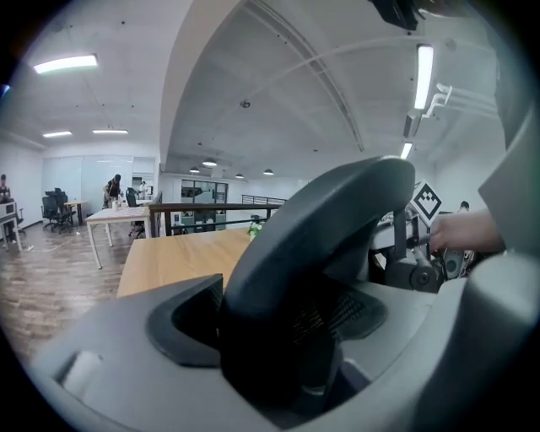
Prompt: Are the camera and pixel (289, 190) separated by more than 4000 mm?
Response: yes

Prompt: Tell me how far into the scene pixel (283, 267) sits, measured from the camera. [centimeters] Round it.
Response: 7

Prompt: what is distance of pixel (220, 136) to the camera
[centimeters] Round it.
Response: 441

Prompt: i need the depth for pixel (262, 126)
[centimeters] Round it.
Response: 389

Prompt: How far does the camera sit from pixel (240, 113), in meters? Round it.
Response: 3.15

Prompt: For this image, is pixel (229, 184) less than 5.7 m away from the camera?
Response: no

